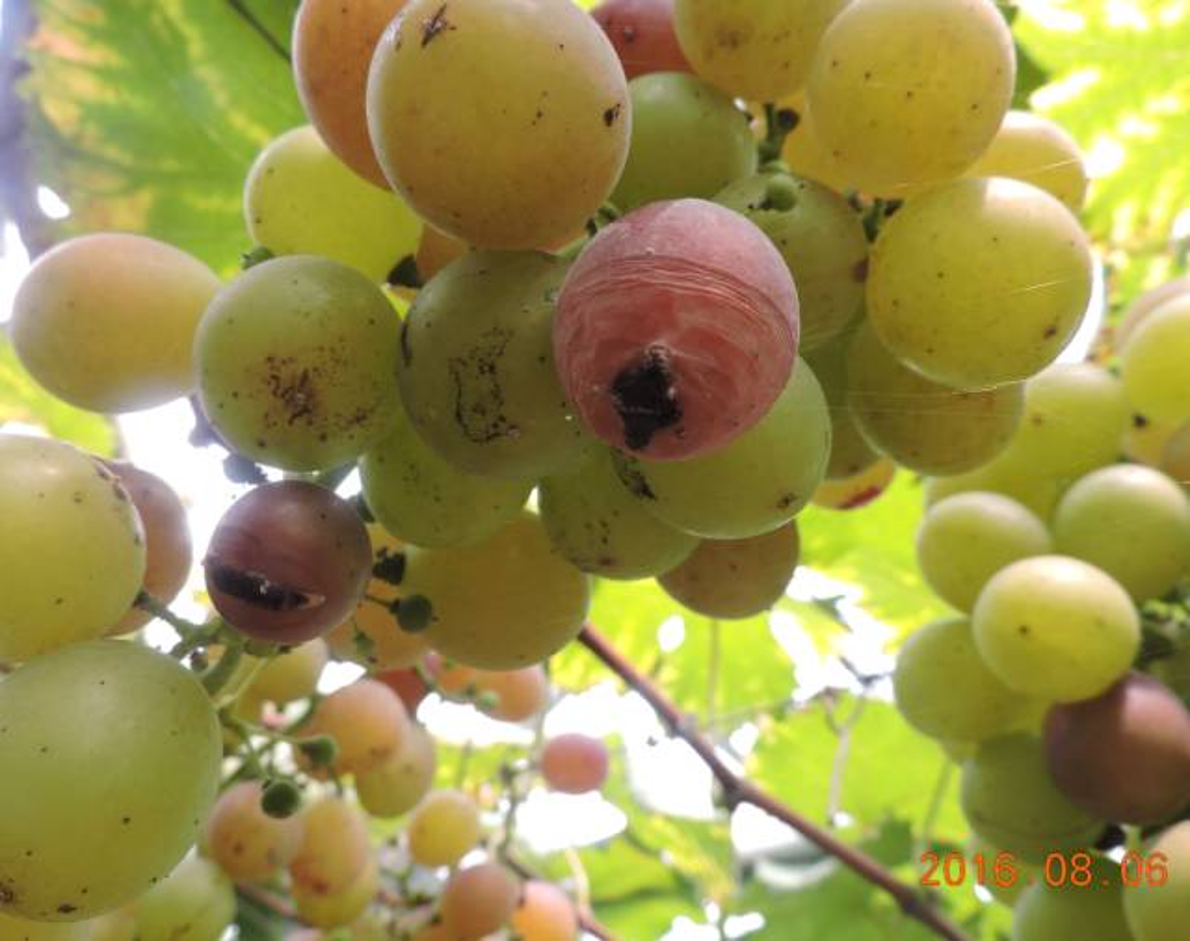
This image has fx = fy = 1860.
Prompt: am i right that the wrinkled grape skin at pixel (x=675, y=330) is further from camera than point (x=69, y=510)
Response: no

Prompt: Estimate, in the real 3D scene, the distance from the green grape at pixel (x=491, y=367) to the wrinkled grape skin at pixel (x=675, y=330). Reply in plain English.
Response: Straight-line distance, the green grape at pixel (x=491, y=367) to the wrinkled grape skin at pixel (x=675, y=330): 2.5 cm.

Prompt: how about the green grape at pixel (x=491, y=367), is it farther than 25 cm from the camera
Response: no

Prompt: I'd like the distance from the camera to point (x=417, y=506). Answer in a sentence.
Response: The distance from the camera to point (x=417, y=506) comes out to 18.0 cm.

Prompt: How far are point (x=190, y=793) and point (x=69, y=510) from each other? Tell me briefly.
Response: Straight-line distance, point (x=190, y=793) to point (x=69, y=510): 2.8 cm.

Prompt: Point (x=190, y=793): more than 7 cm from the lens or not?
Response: yes

